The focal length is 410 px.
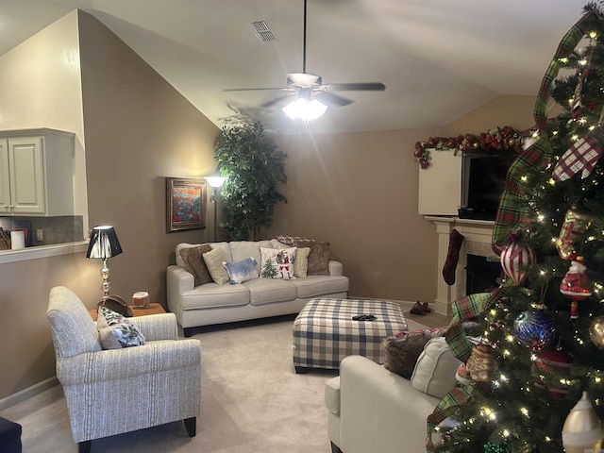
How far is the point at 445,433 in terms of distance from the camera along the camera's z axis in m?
1.42

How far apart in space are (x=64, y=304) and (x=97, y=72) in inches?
99.3

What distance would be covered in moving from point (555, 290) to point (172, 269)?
4.12m

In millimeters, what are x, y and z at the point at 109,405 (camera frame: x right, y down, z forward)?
(-1088, 1013, 2301)

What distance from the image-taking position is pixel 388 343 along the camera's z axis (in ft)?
6.90

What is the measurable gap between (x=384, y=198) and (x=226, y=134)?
7.70 ft

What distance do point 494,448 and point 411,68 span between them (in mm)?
3653

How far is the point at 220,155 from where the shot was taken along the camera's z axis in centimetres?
549

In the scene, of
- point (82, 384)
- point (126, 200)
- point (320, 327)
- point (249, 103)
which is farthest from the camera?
point (249, 103)

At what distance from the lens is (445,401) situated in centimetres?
154

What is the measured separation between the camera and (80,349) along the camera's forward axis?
88.4 inches

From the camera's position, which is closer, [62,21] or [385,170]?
[62,21]

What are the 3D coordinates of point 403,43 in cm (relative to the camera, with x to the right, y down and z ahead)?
(90, -162, 359)

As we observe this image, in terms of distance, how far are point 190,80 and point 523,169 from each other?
4328mm

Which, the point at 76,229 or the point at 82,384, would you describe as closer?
the point at 82,384

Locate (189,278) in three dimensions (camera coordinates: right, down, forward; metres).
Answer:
(-1.20, 0.56, 4.32)

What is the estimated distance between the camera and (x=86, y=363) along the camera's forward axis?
7.29 feet

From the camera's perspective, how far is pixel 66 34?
12.2 ft

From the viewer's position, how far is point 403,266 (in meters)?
5.54

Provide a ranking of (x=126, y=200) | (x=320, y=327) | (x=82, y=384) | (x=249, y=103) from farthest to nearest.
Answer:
(x=249, y=103)
(x=126, y=200)
(x=320, y=327)
(x=82, y=384)

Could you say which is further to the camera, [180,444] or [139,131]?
[139,131]

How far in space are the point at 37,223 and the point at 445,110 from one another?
4.63m

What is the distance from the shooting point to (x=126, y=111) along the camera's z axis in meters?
4.24
